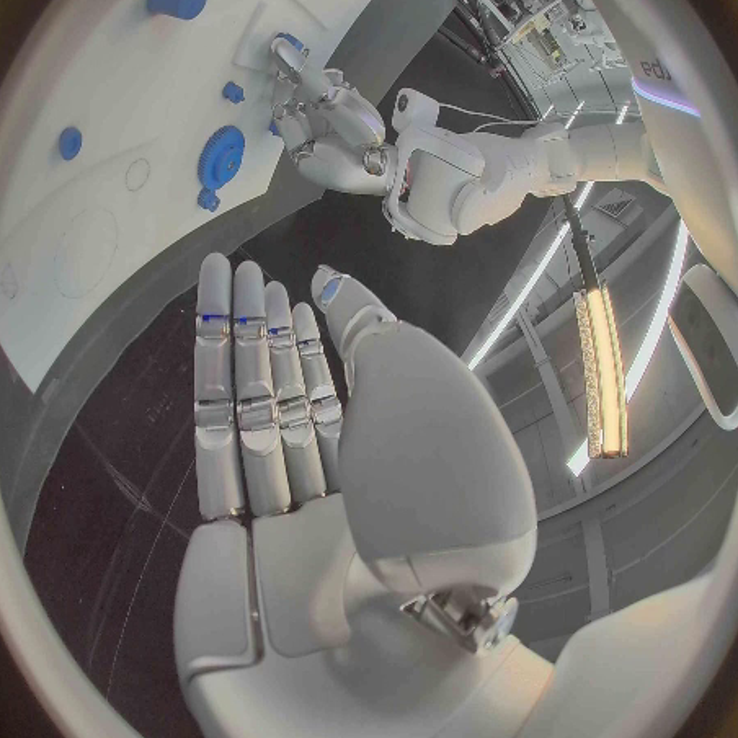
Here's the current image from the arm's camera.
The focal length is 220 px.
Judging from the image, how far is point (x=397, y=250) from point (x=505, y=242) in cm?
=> 69.1 centimeters
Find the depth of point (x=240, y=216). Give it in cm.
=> 30.3 centimeters
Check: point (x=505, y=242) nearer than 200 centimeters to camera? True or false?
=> true
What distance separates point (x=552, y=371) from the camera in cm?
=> 182.9 centimeters
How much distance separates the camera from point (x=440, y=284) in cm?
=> 114.6 centimeters
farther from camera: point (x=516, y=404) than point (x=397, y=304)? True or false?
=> true
